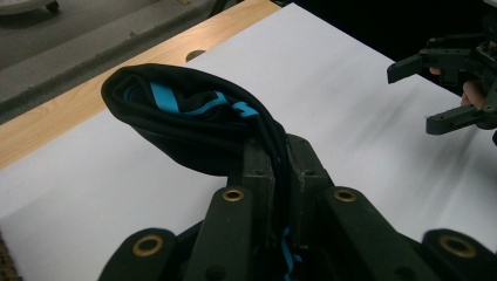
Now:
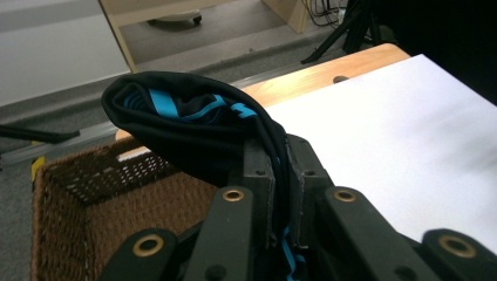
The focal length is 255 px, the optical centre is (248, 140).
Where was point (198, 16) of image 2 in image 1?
[53, 2]
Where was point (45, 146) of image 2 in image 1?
out of view
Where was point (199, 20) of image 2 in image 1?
[57, 7]
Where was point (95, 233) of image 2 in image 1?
out of view
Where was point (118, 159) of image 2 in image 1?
out of view
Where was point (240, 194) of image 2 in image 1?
on the gripper
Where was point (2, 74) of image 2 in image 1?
out of view
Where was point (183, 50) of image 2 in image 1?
[42, 51]
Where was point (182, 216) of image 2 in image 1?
out of view
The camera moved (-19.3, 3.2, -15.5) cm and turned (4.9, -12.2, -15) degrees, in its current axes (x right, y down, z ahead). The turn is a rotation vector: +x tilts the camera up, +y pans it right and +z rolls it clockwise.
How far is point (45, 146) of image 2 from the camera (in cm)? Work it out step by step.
Same point in image 1: out of view, so can't triangulate
Depth by eye ≈ 119.7 cm
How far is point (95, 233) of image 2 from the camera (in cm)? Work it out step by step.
Same point in image 1: out of view, so can't triangulate
Depth by eye ≈ 39.2 cm
